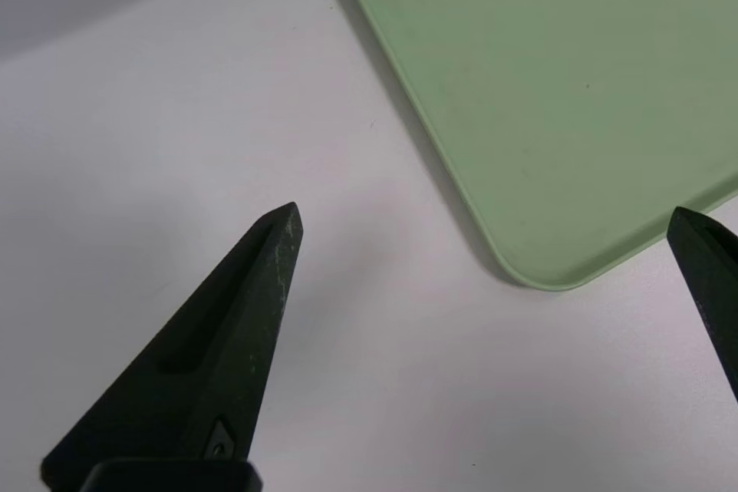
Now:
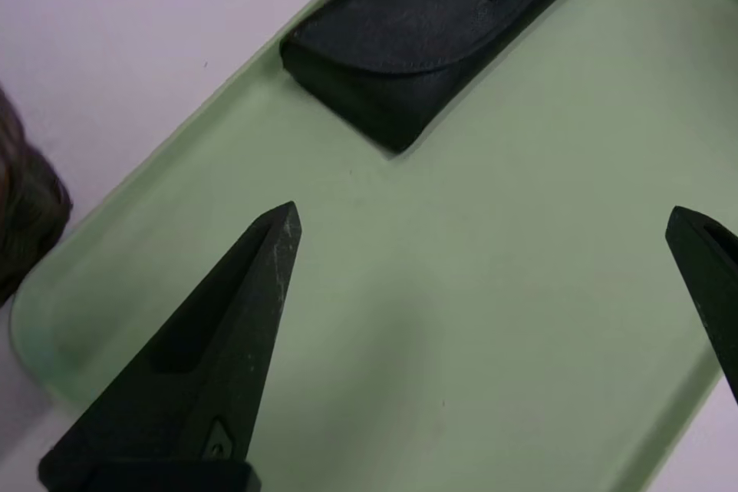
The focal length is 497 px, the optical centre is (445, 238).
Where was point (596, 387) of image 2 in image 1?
[718, 119]
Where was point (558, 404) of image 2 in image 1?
[683, 116]
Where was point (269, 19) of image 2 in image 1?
out of view
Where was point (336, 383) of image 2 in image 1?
[519, 17]
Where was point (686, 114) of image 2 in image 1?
out of view
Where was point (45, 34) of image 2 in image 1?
out of view
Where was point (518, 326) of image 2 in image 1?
[677, 44]
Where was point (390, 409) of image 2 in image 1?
[553, 56]
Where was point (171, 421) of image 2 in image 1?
on the gripper
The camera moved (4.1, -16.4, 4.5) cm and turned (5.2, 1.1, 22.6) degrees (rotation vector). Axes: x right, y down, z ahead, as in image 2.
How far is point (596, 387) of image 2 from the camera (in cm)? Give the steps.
Same point in image 1: (718, 119)
Lens distortion: small
Without the rotation = (718, 119) rotated by (-5.2, -1.1, -22.6) degrees = (644, 76)
Shift in y = 76 − 387 = -311 px
Pixels from centre = 76 − 238 = -162 px
Depth = (focal length × move down − pixels from centre × move ahead) ÷ shift = (497 × (-16.4) − (-162) × 4.5) ÷ (-311) = (-8150.8 − (-729)) ÷ (-311) = -7421.8 ÷ (-311) = 23.9 cm
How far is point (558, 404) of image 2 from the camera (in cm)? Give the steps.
Same point in image 1: (683, 116)
Lens distortion: small
Without the rotation = (683, 116) rotated by (-5.2, -1.1, -22.6) degrees = (612, 86)
Shift in y = 86 − 404 = -318 px
Pixels from centre = 86 − 238 = -152 px
Depth = (focal length × move down − pixels from centre × move ahead) ÷ shift = (497 × (-16.4) − (-152) × 4.5) ÷ (-318) = (-8150.8 − (-684)) ÷ (-318) = -7466.8 ÷ (-318) = 23.5 cm
